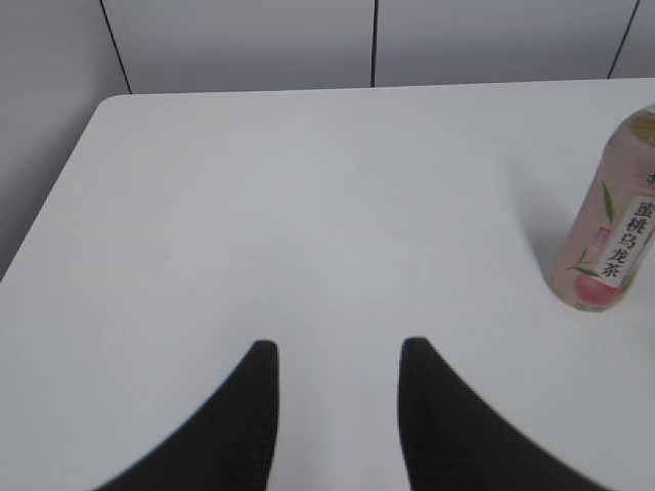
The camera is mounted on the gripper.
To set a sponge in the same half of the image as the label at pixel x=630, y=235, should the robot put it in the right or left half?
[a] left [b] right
b
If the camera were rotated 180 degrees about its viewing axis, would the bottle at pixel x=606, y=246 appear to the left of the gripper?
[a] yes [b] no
a
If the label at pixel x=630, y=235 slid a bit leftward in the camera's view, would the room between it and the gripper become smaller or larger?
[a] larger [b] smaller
b
